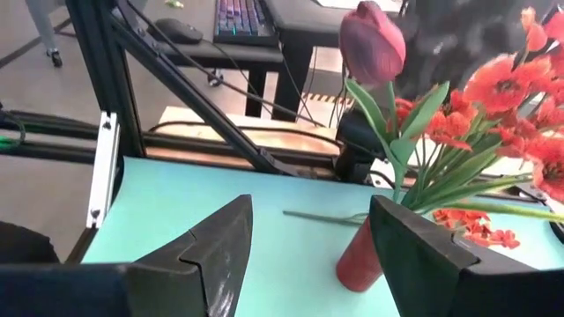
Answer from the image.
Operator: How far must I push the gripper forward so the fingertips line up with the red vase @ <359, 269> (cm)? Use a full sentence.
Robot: The forward distance from the fingertips along the gripper's axis to the red vase @ <359, 269> is 17.9 centimetres.
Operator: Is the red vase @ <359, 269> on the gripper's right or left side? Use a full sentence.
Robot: In this image, the red vase @ <359, 269> sits on the gripper's right.
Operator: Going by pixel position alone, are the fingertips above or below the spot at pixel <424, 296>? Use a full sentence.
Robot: In the camera image, the fingertips are above the spot at pixel <424, 296>.
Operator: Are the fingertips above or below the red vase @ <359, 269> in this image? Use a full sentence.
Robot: In the image, the fingertips are above the red vase @ <359, 269>.
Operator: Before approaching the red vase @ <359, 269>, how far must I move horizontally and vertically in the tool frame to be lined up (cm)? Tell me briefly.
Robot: Move 7.7 centimetres right and 18.8 centimetres down.
